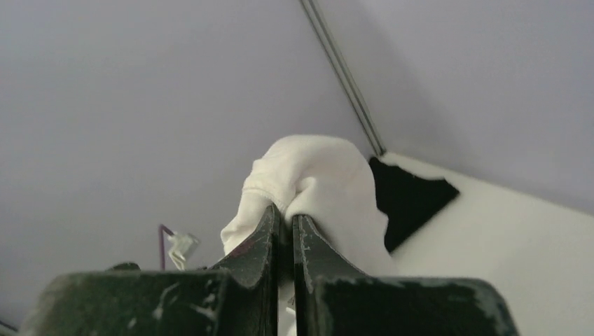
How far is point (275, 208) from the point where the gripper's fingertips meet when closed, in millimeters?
14

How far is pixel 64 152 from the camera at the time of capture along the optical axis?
630 mm

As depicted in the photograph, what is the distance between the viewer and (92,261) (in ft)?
2.345

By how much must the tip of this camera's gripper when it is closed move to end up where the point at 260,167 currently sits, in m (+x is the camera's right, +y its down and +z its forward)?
(-0.014, -0.022, 0.004)

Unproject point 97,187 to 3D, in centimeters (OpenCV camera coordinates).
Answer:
(-45.1, 3.9, 67.6)

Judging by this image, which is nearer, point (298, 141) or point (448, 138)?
point (298, 141)

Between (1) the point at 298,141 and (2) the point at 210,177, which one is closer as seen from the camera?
(1) the point at 298,141

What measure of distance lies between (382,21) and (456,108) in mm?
243

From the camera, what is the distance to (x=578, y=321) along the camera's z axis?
1.443 ft

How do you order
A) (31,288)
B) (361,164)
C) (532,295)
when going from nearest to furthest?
(361,164)
(532,295)
(31,288)

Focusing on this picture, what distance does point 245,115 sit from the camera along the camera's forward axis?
2.579 ft

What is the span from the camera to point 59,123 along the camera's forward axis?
614 mm

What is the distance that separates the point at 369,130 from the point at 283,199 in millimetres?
877

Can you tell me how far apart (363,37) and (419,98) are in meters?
0.199

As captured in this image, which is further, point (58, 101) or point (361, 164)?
point (58, 101)

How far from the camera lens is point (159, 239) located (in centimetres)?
77.4

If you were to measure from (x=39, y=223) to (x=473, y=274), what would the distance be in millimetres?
892

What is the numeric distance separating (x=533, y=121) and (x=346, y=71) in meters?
0.480

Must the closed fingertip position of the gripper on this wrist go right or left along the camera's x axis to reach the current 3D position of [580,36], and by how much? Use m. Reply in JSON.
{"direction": "right", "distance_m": 0.372}

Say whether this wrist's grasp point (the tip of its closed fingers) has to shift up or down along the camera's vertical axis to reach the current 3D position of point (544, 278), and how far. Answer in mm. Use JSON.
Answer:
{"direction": "down", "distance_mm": 160}

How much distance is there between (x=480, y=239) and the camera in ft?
1.989

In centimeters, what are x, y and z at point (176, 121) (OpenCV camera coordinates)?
(-28.6, -11.5, 71.3)

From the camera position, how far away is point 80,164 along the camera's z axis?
0.650 meters

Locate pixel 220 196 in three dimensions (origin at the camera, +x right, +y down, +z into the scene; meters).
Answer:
(-0.207, 0.071, 0.816)

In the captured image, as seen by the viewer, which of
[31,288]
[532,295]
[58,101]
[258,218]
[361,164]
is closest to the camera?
[258,218]

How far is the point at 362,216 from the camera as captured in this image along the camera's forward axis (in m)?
0.159

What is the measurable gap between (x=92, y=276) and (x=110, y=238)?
0.820 meters
